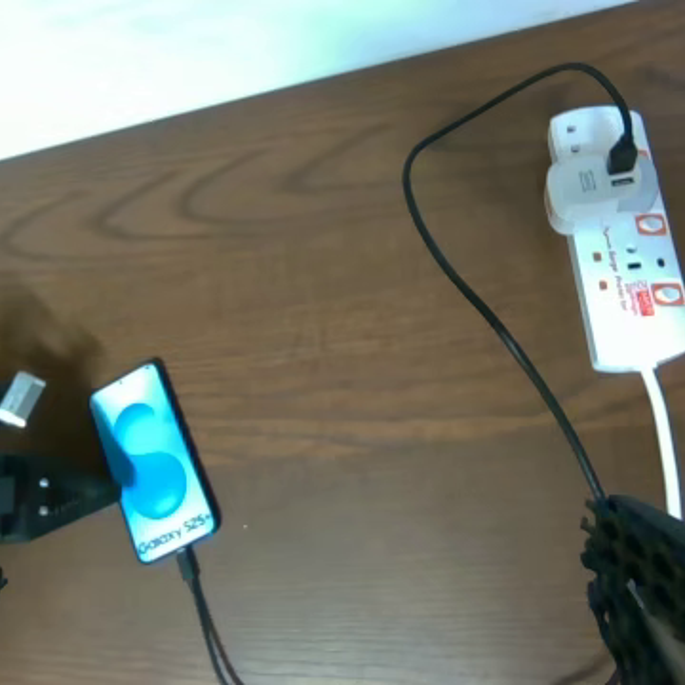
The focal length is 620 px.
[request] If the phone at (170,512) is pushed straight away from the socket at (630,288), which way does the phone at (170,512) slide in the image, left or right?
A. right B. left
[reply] B. left
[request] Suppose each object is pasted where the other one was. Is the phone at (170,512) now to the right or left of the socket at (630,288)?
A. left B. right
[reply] B. right
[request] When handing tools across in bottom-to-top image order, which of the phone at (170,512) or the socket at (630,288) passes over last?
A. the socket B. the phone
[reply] A. the socket
